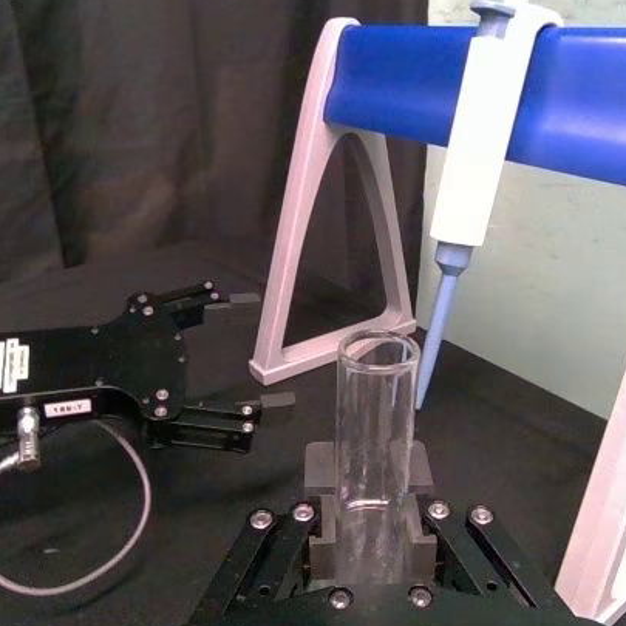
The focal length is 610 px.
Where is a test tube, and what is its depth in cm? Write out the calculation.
Pixel: (376, 453)
Edges: (335, 456), (408, 459)
Apparent size = sqrt((408 - 335)**2 + (459 - 456)**2) = 73 px
Physical size ~ 1.6 cm
Distance = focal length * physical size / apparent size = 610 * 1.6 / 73 = 13.4 cm
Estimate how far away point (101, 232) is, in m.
0.747
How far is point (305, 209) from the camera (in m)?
0.476
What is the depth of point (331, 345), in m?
0.543
